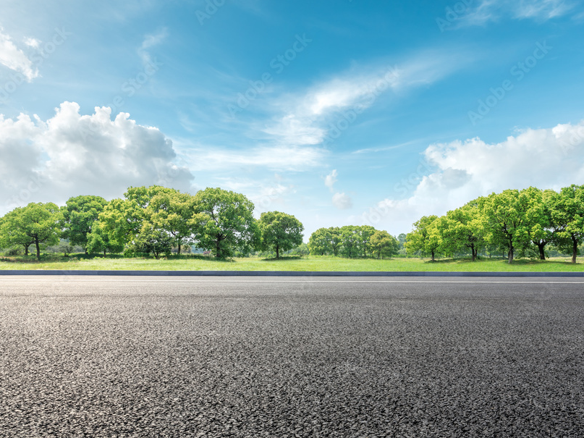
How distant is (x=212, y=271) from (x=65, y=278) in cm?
715

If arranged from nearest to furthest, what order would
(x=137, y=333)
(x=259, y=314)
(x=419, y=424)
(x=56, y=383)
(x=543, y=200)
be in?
(x=419, y=424), (x=56, y=383), (x=137, y=333), (x=259, y=314), (x=543, y=200)

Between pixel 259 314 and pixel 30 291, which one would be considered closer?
pixel 259 314

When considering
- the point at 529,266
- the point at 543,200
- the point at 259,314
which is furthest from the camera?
the point at 543,200

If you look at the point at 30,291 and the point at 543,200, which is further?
the point at 543,200

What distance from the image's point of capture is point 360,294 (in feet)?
31.5

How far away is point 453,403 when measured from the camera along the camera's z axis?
2.73m

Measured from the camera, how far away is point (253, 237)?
4423cm

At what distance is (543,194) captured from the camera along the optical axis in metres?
43.5

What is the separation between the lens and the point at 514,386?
3.05m

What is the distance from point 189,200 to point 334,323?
3871 centimetres

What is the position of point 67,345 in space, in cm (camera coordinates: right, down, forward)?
(-316, 180, 474)

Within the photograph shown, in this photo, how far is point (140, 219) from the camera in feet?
143

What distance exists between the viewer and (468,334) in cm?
494

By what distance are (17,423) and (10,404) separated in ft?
1.53

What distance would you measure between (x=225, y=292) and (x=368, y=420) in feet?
26.6

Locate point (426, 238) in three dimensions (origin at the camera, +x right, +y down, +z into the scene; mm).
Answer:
(21512, 3193, 49787)

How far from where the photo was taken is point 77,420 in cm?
268

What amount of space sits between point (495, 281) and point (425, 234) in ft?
129

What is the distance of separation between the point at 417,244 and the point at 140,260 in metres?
39.2

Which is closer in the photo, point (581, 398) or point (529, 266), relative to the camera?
point (581, 398)

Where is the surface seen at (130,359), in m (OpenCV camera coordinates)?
(-1.99, 1.75, 4.11)

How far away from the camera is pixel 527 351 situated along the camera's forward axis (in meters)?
4.12
